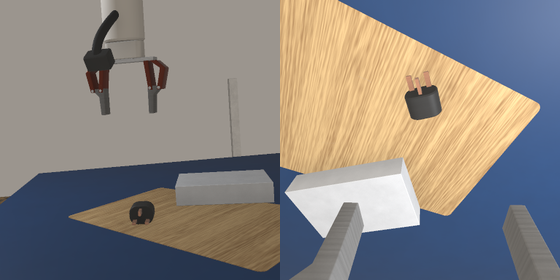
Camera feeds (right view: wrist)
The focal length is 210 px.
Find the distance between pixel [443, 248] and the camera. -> The camera is 487 millimeters from pixel [443, 248].
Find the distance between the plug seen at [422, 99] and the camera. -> The camera is 245 millimeters from the plug seen at [422, 99].
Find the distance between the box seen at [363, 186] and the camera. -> The camera is 318 millimeters from the box seen at [363, 186].
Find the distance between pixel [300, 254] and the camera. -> The camera is 504 millimeters from pixel [300, 254].
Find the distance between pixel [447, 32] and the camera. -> The camera is 236 millimeters from pixel [447, 32].
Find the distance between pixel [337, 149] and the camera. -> The camera is 329 millimeters from pixel [337, 149].
